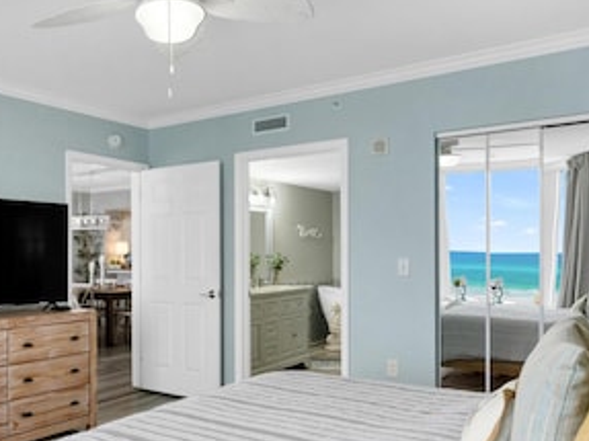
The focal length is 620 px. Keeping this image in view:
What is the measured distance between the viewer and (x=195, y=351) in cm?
515

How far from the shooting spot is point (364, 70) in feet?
14.8

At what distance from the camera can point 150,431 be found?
1.91m

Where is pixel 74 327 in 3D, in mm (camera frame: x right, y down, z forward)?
(-1536, 747, 4067)

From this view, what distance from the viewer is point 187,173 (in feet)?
17.4

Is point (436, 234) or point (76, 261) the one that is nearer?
point (436, 234)

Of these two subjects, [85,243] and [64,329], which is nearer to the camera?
[64,329]

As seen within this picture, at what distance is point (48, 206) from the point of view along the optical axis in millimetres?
4189

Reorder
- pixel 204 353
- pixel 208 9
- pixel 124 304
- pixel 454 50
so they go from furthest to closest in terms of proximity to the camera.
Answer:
pixel 124 304 → pixel 204 353 → pixel 454 50 → pixel 208 9

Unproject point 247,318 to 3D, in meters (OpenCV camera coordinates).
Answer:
(-0.42, 0.83, 5.17)

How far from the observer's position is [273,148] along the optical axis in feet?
16.6

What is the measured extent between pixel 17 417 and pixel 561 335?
3183 mm

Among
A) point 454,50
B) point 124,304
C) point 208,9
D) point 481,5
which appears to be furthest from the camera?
point 124,304

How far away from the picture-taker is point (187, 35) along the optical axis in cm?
257

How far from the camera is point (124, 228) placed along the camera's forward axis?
1025 cm

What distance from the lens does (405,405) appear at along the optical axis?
2489mm

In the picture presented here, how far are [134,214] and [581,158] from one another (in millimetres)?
3448

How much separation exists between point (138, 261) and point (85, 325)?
1.37m

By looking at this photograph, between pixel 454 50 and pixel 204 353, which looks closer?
pixel 454 50

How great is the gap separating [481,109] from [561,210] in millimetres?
798

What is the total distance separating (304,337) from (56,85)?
14.0 ft

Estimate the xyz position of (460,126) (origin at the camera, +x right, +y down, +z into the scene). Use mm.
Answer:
(1030, -600, 4376)

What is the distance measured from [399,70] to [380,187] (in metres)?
0.80
